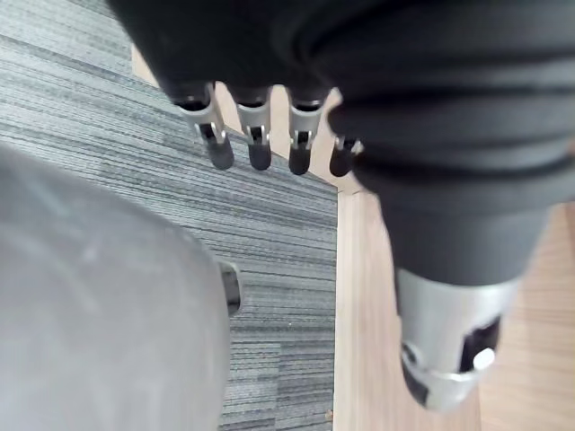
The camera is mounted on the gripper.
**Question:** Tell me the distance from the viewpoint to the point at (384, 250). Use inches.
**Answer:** 21.9 inches

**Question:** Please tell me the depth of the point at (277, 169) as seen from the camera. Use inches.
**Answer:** 21.3 inches

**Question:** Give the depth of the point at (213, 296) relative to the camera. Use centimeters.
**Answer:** 7.9 centimeters

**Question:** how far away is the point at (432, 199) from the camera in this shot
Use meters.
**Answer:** 0.045 meters

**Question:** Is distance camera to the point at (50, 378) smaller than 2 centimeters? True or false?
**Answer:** False

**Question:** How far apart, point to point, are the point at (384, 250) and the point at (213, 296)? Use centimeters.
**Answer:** 52.4 centimeters

